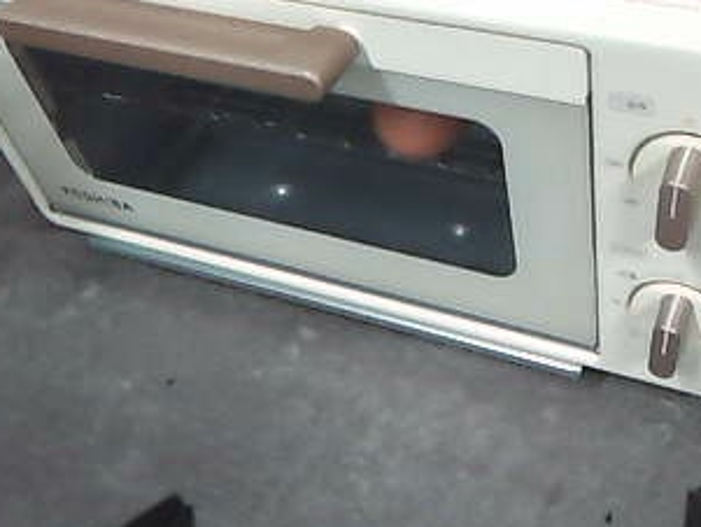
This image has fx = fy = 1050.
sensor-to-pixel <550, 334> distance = 44.5 centimeters
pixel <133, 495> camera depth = 47.3 centimeters
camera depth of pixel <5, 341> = 54.8 centimeters
